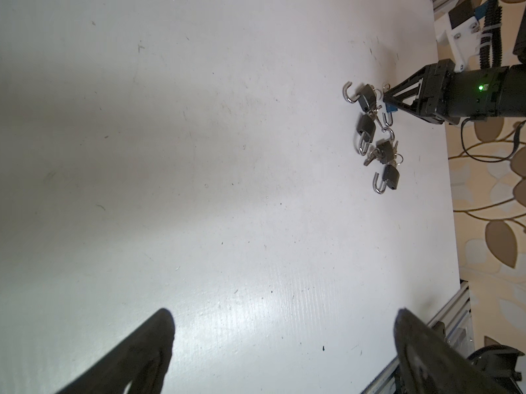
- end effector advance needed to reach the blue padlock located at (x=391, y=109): 35 cm
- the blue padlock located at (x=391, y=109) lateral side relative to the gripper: Right
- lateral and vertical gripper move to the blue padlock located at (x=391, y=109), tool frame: Right 20 cm, up 4 cm
